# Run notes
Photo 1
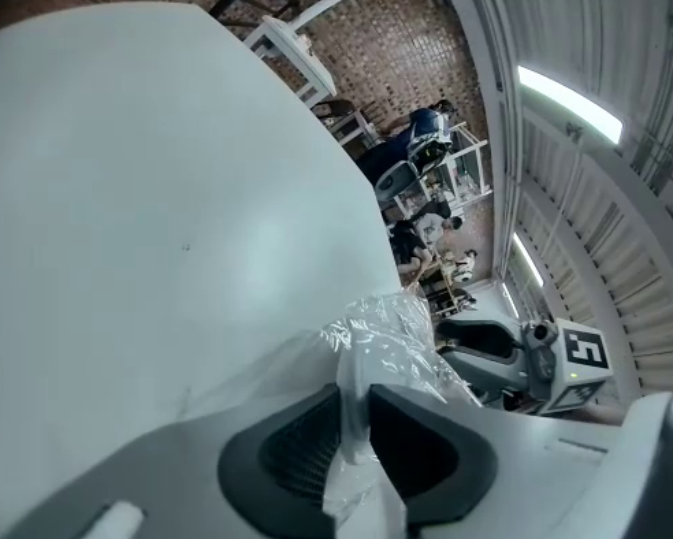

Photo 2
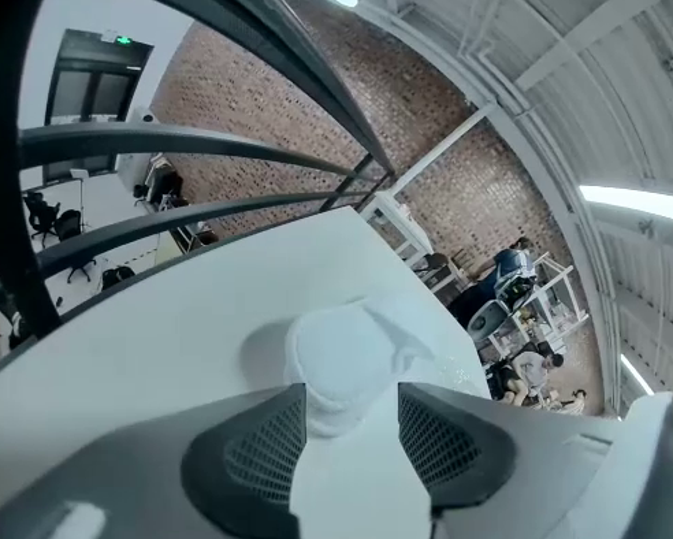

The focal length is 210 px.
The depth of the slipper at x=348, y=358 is 19.6 centimetres.
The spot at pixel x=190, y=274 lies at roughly 14.5 centimetres from the camera.
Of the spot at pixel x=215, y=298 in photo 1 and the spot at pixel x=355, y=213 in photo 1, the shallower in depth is the spot at pixel x=215, y=298 in photo 1.
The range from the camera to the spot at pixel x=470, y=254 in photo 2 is 252.1 centimetres.
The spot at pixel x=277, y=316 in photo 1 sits 14.1 centimetres from the camera.
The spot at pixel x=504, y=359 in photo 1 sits 16.4 centimetres from the camera.
